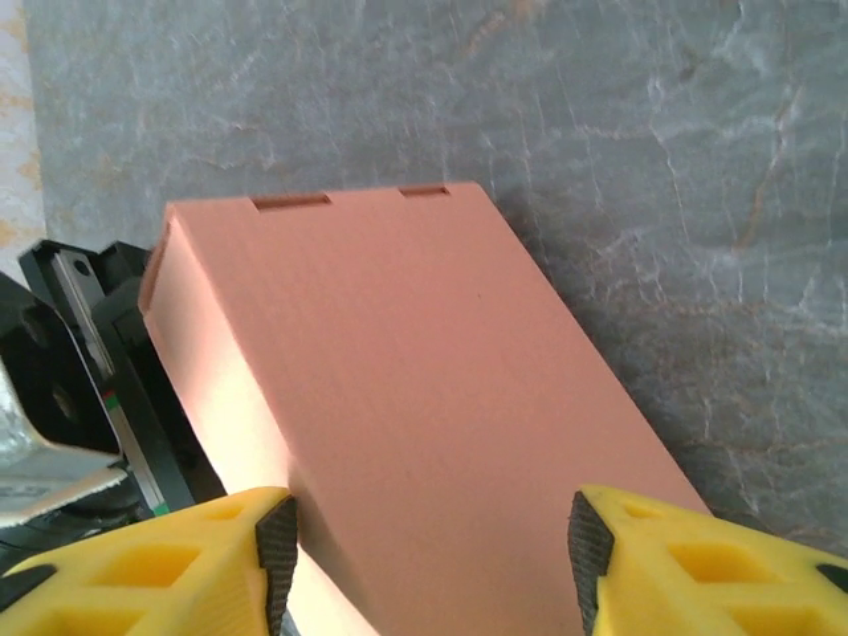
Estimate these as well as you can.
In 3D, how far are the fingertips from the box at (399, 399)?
2.4 cm

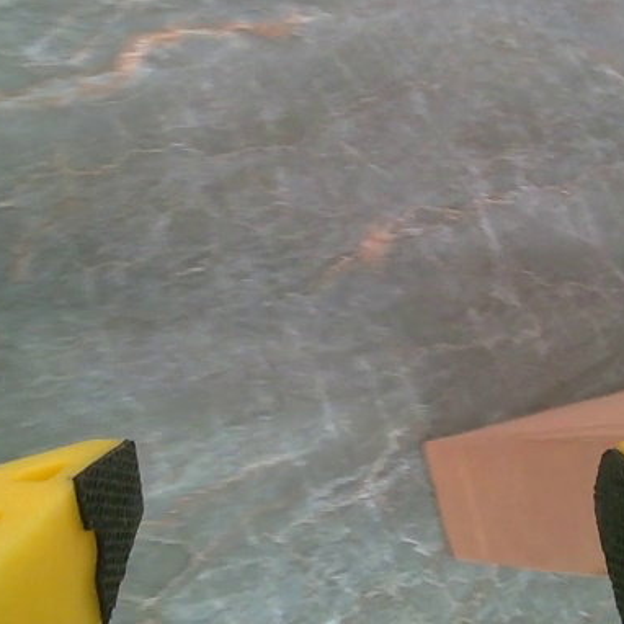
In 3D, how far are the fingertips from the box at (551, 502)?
11.4 cm

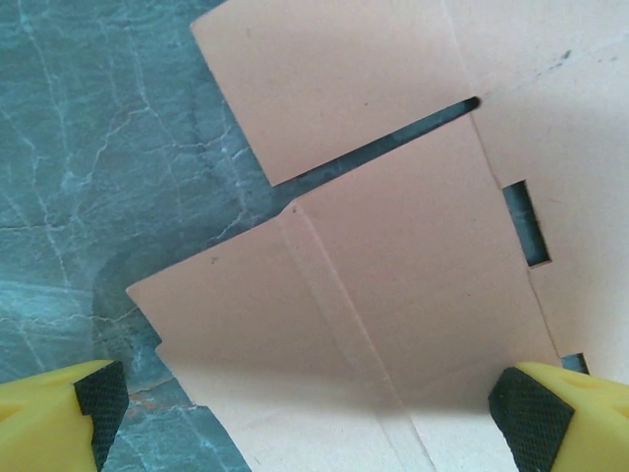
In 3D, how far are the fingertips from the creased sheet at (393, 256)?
3.6 cm

